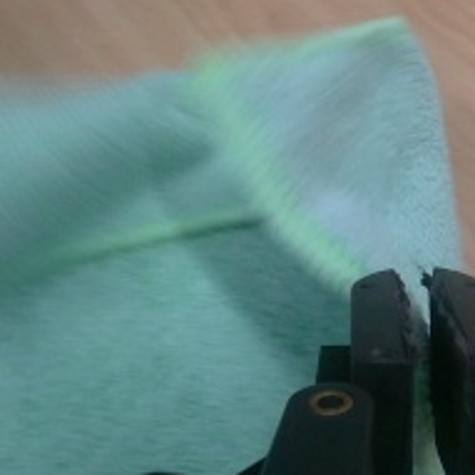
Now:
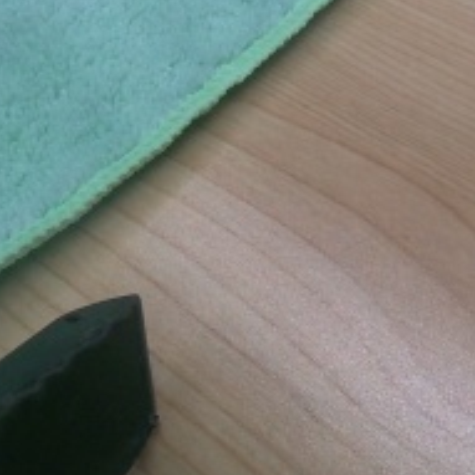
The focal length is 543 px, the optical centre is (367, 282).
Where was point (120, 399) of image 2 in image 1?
on the gripper
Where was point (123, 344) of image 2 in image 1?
on the gripper
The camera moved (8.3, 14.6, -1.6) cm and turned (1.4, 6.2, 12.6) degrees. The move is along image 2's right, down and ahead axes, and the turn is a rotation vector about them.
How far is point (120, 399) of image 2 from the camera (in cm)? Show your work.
In image 1: it moves with the camera, so can't triangulate
Depth ≈ 7.5 cm
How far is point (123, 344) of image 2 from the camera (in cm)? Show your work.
In image 1: it moves with the camera, so can't triangulate
Depth ≈ 7.6 cm
